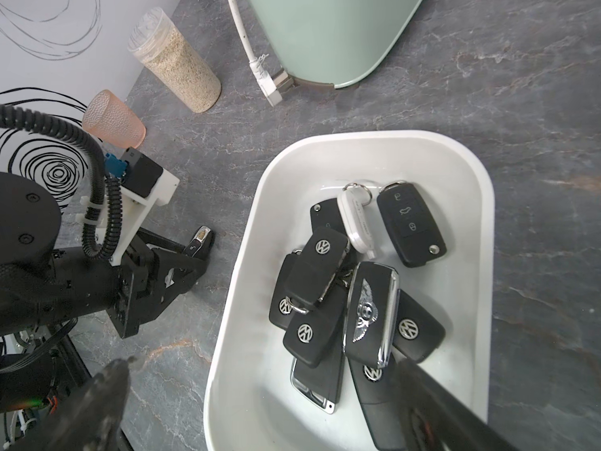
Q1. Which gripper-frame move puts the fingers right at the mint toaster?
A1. right: 52 millimetres, up: 119 millimetres, forward: 217 millimetres

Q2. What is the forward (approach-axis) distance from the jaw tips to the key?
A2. 219 millimetres

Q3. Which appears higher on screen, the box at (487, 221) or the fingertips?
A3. the box at (487, 221)

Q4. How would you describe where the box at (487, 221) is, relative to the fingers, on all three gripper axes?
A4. right: 126 millimetres, up: 14 millimetres, forward: 72 millimetres

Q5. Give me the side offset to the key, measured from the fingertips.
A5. left: 79 millimetres

